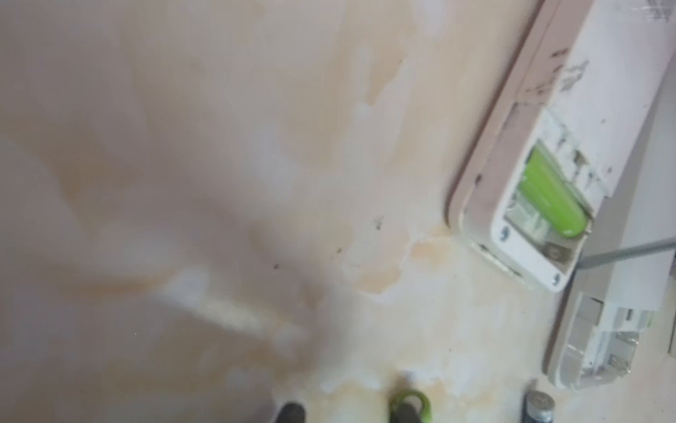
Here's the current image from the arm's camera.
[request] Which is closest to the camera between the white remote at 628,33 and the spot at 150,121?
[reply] spot at 150,121
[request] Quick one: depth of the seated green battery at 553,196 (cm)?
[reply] 12.8
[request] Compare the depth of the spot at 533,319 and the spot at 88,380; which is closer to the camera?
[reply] spot at 88,380
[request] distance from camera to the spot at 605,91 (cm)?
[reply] 12.4
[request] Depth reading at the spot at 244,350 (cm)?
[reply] 9.5
